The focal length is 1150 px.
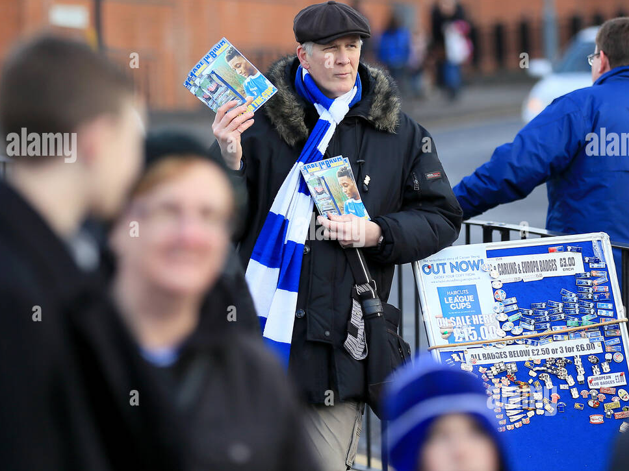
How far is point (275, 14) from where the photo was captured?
86.9 ft

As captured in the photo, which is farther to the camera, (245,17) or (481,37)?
(481,37)

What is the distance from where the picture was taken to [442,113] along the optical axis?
23.8 m

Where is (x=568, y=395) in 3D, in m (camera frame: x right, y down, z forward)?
(1.00, 0.63, 4.49)

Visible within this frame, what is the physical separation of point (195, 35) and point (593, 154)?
2078cm

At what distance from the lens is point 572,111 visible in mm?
4928

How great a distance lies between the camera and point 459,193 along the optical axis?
502cm

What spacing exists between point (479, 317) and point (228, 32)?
2183 centimetres

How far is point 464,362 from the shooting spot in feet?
14.6

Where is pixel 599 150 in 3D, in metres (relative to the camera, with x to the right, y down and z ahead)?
(1.22, -0.37, 4.91)

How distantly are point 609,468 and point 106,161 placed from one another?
1.05m

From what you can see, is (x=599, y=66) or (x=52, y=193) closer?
(x=52, y=193)

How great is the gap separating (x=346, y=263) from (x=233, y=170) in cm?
53

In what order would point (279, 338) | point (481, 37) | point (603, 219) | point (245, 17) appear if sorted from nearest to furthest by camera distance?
point (279, 338) → point (603, 219) → point (245, 17) → point (481, 37)

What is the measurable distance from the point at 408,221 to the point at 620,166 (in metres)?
1.18

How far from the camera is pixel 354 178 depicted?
4.25 m

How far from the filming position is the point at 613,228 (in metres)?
4.93

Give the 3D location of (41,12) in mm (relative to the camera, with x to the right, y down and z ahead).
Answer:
(-5256, -4303, 22296)

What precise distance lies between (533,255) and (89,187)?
9.41 feet

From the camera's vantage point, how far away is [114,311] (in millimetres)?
1864

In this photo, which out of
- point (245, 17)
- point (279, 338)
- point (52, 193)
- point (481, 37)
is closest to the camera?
point (52, 193)

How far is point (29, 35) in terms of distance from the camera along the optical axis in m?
2.04

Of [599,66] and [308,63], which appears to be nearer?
[308,63]
